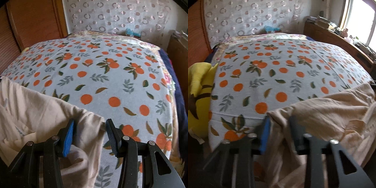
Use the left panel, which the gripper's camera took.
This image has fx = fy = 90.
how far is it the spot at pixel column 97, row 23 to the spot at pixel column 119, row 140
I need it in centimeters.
Approximately 211.1 centimeters

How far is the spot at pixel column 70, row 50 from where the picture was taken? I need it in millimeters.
Approximately 212 millimeters

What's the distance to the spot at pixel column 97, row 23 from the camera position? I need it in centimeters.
Approximately 150.3 centimeters

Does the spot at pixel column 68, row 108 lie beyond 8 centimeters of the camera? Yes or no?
Yes

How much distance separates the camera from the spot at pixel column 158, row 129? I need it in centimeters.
Approximately 8.9 centimeters

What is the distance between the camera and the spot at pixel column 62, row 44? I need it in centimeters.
Approximately 25.1 centimeters

